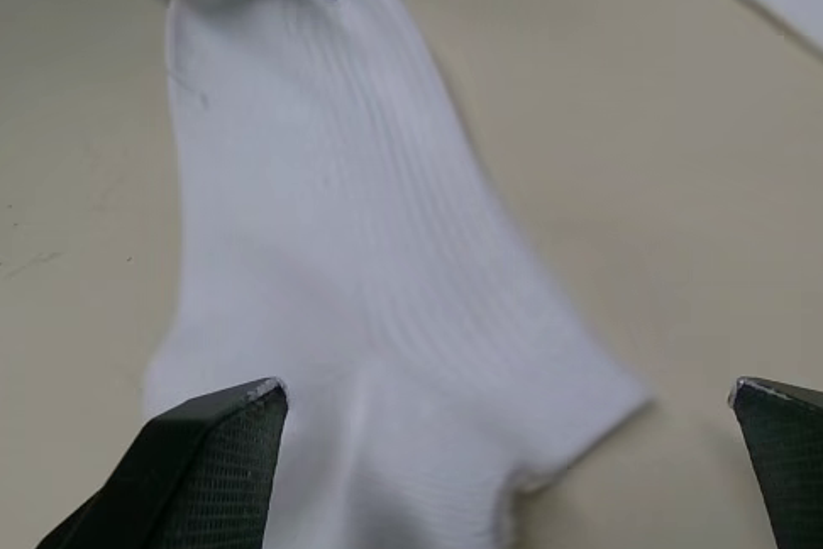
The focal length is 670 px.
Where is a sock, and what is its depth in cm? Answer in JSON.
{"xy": [359, 270], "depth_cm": 15.1}
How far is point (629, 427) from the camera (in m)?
0.128
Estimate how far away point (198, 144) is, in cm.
17.5
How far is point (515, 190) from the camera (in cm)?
16.1
